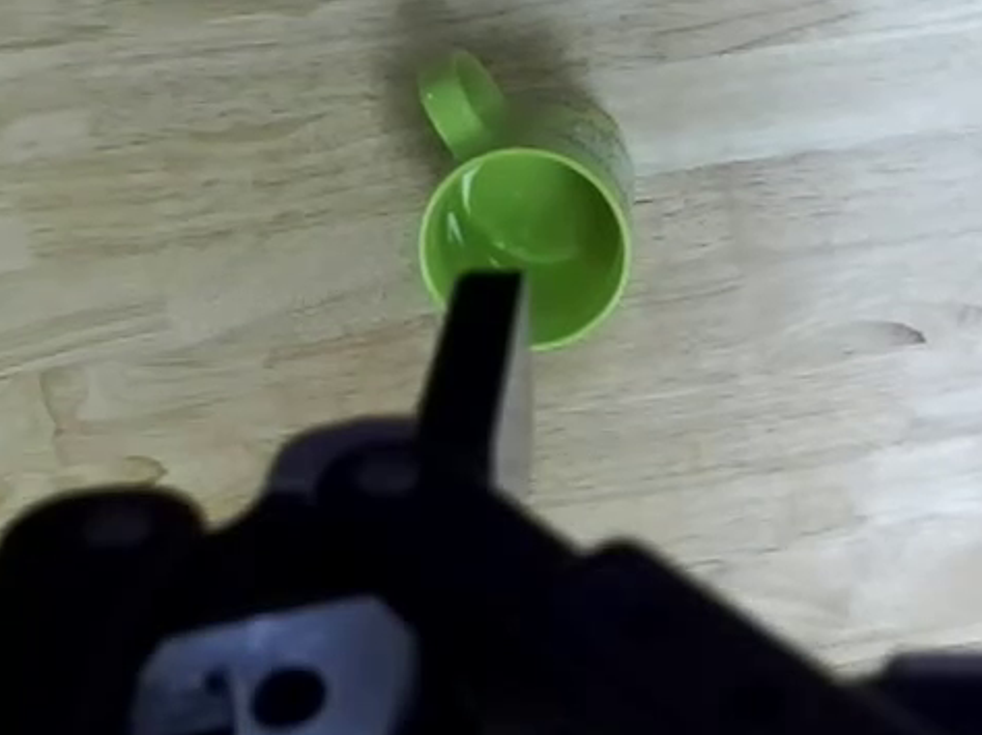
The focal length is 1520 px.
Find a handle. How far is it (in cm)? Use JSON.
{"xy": [463, 102], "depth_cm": 60.7}
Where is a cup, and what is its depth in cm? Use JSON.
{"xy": [529, 210], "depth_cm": 68.6}
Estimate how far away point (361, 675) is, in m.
0.116
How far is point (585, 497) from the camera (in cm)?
74.2
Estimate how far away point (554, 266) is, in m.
0.683
